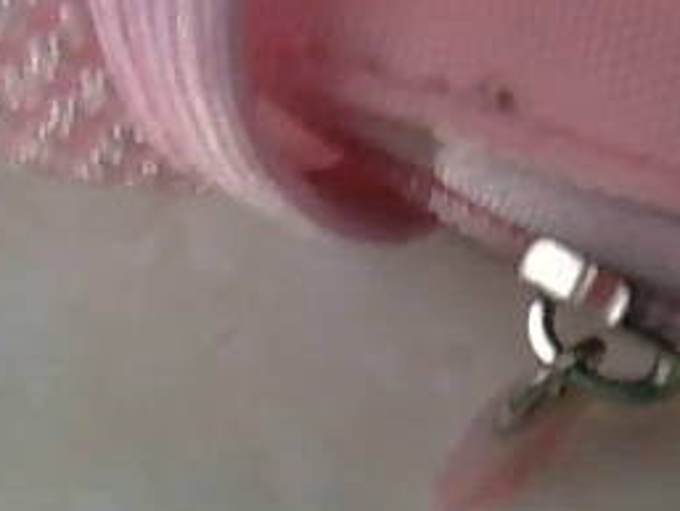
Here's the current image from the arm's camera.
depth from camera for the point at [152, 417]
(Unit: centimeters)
11.3 centimeters from the camera.
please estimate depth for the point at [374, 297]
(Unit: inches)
4.5 inches, roughly.
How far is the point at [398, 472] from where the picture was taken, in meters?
Somewhere near 0.107 meters.
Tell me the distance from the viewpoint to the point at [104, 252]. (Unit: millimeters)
123 millimeters, roughly.
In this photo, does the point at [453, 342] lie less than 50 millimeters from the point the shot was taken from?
Nope
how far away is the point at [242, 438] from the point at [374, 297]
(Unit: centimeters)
Estimated: 2.1 centimeters.
